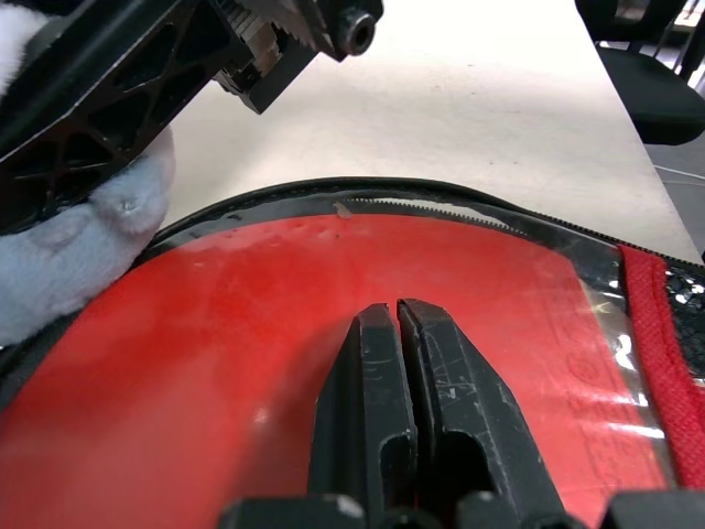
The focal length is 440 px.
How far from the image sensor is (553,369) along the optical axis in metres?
0.102

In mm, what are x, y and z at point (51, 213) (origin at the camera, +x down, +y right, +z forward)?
(-11, -60, 85)

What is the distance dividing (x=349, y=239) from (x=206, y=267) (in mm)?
41

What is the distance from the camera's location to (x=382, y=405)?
6.3 centimetres

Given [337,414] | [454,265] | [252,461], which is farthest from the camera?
[454,265]

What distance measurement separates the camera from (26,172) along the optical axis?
0.250ft

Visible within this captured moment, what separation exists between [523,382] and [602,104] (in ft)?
0.664

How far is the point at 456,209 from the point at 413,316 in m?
0.061

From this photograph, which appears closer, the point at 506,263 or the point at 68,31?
the point at 68,31

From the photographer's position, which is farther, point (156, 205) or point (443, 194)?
point (443, 194)

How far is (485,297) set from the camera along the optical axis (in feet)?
0.376

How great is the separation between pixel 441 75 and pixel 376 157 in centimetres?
9.4

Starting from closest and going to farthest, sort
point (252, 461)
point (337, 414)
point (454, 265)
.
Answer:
point (337, 414) → point (252, 461) → point (454, 265)

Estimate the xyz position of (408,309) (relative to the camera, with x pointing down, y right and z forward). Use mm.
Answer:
(9, 12, 95)

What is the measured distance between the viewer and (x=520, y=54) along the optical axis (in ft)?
0.897

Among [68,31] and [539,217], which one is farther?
[539,217]

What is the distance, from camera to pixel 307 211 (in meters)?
0.134

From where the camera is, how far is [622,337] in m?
0.109

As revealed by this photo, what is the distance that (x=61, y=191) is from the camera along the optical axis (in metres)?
0.085

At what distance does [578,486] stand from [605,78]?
0.845 feet

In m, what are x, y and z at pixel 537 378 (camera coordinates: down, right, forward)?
(0.026, 0.043, 0.100)

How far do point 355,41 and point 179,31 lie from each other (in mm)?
32

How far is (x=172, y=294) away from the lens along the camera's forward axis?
11.2cm
